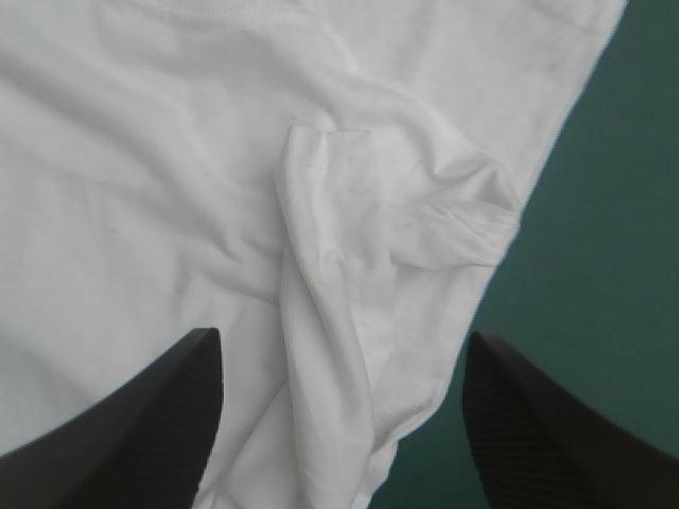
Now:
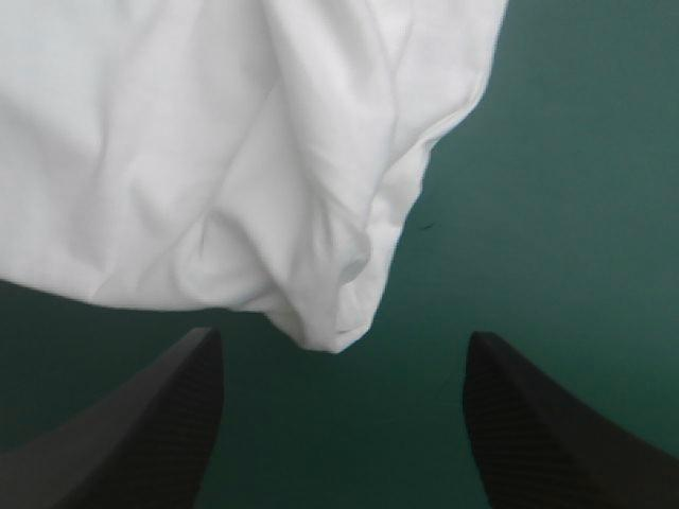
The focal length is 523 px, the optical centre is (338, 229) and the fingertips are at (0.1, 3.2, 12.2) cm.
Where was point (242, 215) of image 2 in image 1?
[244, 502]
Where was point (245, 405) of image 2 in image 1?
out of view
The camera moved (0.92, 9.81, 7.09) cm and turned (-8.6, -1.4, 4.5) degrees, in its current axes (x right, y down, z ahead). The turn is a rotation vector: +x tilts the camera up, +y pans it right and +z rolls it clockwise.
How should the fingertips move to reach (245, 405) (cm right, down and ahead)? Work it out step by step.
Same point in image 1: out of view, so can't triangulate
Estimated depth ≈ 24.4 cm
Right of the camera = (x − centre x) × depth / focal length = (245 − 338) × 24.4 / 523 = -4.3 cm
Down from the camera = (y − centre y) × depth / focal length = (405 − 229) × 24.4 / 523 = 8.2 cm
From the fingertips = (right, down, depth) − fingertips = (-4.3, 8.2, 24.4) − (0.1, 3.2, 12.2) = (-4.4, 5.0, 12.2) cm
Between the fingers? no
